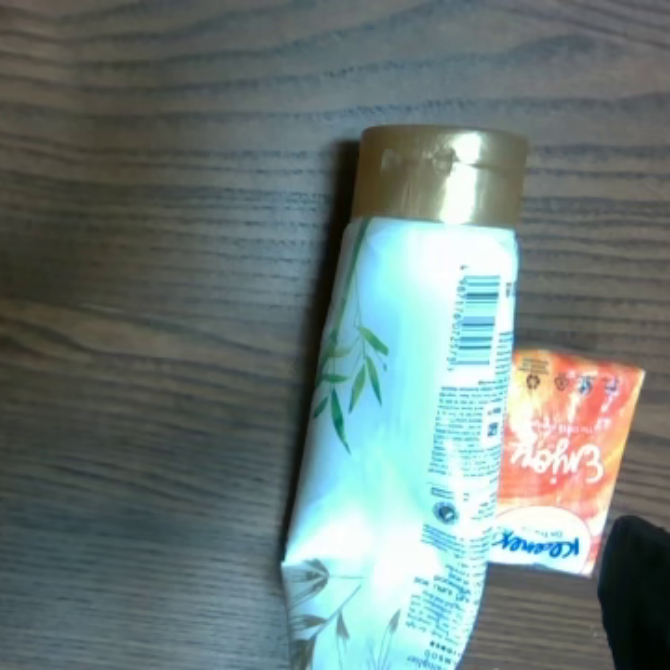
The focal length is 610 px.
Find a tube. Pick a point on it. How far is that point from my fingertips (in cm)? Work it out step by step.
Where the fingertips would meet: pixel (267, 550), depth ~ 9.5 cm
Tube: pixel (410, 447), depth ~ 17.9 cm
Forward = object depth - fingertip depth = 17.9 - 9.5 = 8.4 cm
Right of the fingertips ~ 4.2 cm
Down from the fingertips ~ -0.1 cm
Distance = sqrt(forward**2 + right**2 + down**2) = sqrt(8.4**2 + 4.2**2 + (-0.1)**2) = 9.4 cm
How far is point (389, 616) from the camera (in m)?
0.20
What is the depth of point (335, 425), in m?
0.19
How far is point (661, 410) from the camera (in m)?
0.23
